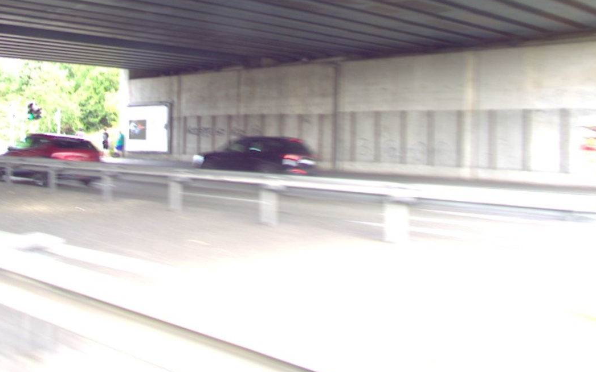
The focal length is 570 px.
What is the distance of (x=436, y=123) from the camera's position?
22025mm

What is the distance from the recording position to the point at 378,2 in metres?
15.9

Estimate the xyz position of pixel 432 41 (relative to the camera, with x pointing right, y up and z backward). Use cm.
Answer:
(483, 518, -2165)

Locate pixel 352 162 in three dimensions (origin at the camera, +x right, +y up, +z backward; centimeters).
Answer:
(216, 95, -2401)

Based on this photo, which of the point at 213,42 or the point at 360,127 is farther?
the point at 360,127

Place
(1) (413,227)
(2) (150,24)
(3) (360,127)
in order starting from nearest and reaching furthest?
(1) (413,227), (2) (150,24), (3) (360,127)

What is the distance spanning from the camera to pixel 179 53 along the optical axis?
83.1 ft

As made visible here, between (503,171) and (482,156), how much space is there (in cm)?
83

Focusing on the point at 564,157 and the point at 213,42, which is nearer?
the point at 564,157

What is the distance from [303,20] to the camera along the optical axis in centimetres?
1753

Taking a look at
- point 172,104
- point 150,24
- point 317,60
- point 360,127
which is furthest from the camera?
point 172,104

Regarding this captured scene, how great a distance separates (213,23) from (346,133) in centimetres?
814

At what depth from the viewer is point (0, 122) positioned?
71.6m

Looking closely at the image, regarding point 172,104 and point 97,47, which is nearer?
point 97,47

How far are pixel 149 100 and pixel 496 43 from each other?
17837 millimetres

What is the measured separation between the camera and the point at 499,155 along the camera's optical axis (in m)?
20.9

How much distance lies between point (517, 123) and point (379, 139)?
494cm

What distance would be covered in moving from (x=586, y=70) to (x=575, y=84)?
0.49 m

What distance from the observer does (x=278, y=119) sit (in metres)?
26.2

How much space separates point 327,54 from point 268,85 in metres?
3.05

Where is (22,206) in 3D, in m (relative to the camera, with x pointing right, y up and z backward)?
(-4.84, -0.39, -9.46)

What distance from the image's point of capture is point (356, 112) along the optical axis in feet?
78.1

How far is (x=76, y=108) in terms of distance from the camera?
65.5m
